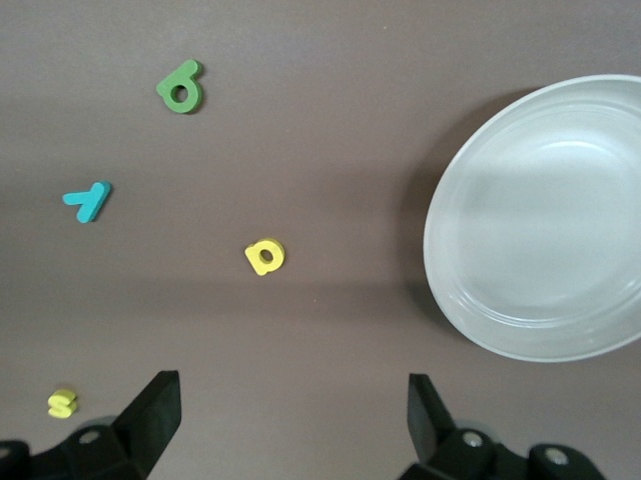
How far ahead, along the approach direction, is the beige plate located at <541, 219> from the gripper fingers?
Approx. 116 mm
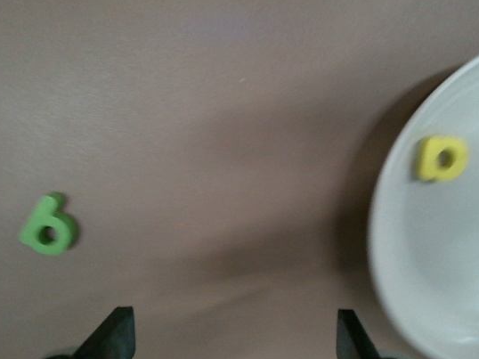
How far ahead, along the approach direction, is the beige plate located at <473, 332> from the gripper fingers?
Approx. 47 mm
